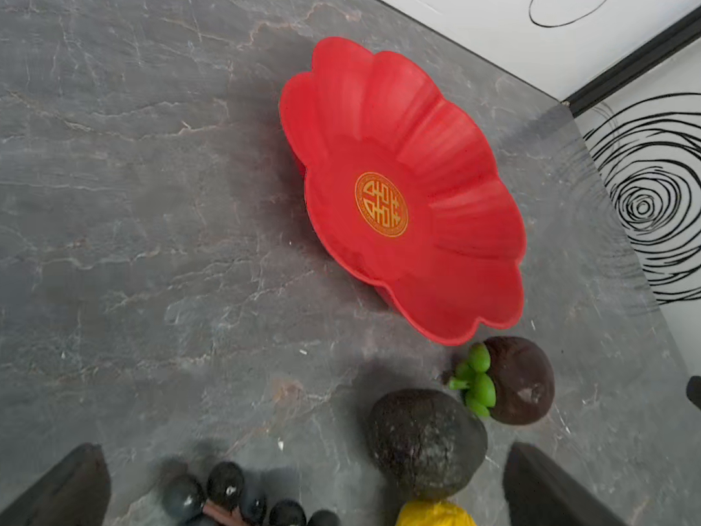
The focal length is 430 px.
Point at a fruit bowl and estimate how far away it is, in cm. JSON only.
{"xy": [413, 212], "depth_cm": 40.2}
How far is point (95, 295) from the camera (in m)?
0.229
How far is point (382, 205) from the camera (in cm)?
38.3
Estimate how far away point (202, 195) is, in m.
0.290
